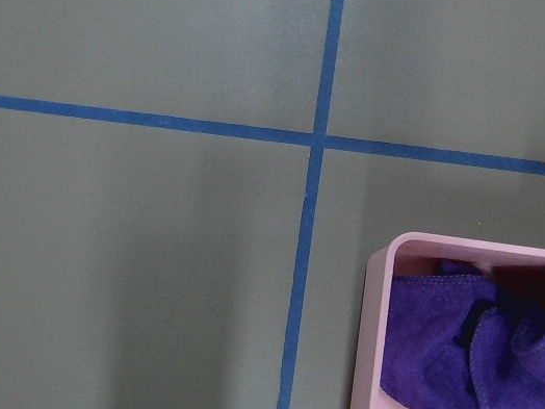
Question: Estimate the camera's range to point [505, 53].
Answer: The depth is 379 mm.

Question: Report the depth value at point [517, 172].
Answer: 370 mm, roughly.

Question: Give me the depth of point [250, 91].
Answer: Depth: 379 mm.

